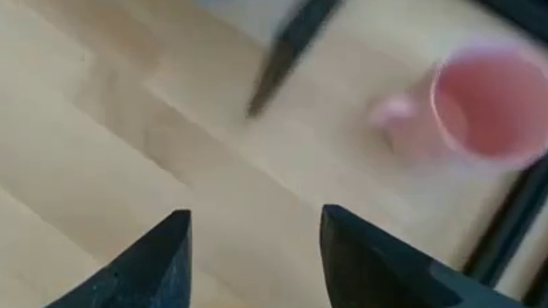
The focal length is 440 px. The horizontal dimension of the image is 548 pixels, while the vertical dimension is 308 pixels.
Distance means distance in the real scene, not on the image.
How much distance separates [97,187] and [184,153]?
80mm

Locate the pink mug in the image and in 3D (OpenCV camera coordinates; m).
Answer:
(494, 106), at (0.171, -0.037, 0.372)

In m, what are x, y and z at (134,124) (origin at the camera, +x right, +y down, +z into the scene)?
(-0.122, -0.026, 0.372)

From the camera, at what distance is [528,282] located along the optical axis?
1.266 ft

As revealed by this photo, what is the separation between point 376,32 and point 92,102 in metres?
0.262

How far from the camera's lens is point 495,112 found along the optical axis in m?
0.372

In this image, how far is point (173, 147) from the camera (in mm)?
374

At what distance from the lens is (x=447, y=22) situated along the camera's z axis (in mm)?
423

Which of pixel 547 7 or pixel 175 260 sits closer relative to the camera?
pixel 175 260

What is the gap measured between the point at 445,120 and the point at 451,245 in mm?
107

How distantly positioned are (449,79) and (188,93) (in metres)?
0.214

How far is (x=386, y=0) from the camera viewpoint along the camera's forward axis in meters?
0.419

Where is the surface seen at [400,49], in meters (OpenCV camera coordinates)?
(0.111, -0.093, 0.413)

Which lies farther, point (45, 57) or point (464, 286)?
point (45, 57)

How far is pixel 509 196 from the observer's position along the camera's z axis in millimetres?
404

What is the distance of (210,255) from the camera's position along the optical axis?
36.5 cm

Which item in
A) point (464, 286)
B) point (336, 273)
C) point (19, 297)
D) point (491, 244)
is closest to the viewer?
point (464, 286)

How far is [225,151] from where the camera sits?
0.379 meters
